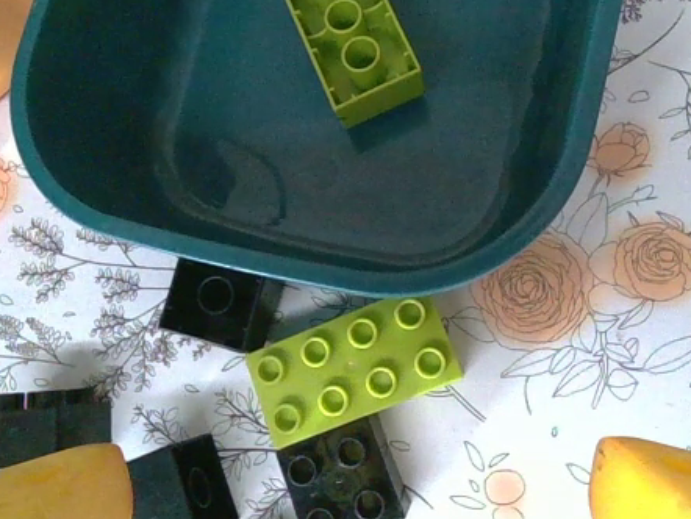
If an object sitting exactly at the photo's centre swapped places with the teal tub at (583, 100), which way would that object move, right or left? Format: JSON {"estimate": "right"}
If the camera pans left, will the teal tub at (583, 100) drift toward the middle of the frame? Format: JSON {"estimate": "no"}
